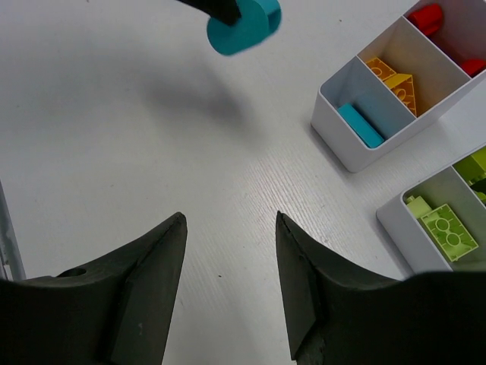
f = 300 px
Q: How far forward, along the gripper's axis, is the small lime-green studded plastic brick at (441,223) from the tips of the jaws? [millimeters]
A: Something like 75 mm.
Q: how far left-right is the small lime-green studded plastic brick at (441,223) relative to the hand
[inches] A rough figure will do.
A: Best guess: 8 in right.
